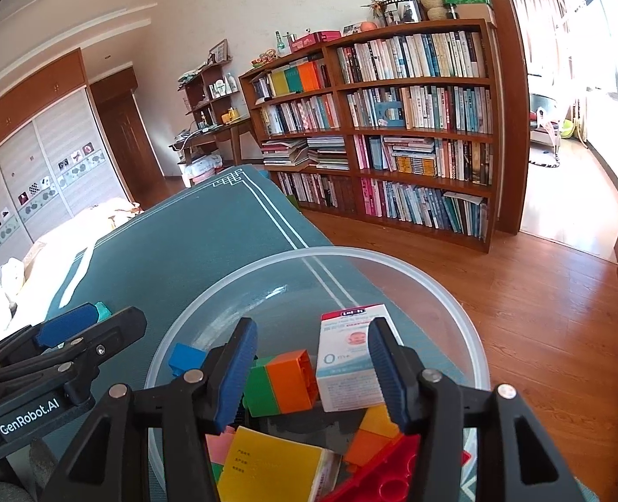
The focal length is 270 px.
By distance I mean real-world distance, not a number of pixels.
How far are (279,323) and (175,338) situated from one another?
0.086 m

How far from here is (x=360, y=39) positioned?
0.972 meters

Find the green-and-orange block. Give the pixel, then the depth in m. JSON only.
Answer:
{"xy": [282, 383], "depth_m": 0.134}

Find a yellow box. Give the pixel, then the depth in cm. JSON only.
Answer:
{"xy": [269, 472], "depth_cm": 8.6}

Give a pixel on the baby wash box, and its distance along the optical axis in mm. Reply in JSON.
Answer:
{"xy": [347, 363], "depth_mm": 120}

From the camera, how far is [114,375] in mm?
201

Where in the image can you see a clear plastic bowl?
(456,306)

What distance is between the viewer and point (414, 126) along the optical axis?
110.3cm

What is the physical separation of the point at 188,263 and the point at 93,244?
43.0cm

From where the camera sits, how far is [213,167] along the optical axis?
2.595 meters

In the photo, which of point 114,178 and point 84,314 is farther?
point 114,178

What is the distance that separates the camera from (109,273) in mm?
370

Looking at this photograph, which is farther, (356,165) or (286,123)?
(286,123)

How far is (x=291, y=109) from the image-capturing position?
1571 mm

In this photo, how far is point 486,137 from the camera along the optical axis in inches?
34.32

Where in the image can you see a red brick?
[373, 494]

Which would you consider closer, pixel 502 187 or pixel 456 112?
pixel 456 112

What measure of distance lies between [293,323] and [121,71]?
5.445m

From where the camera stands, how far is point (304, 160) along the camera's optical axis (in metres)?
1.710

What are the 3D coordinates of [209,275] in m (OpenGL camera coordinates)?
(-0.113, -0.028, -0.291)

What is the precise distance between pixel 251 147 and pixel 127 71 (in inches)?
150.24

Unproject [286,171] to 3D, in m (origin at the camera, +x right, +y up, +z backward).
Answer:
(-0.156, 0.563, -1.833)
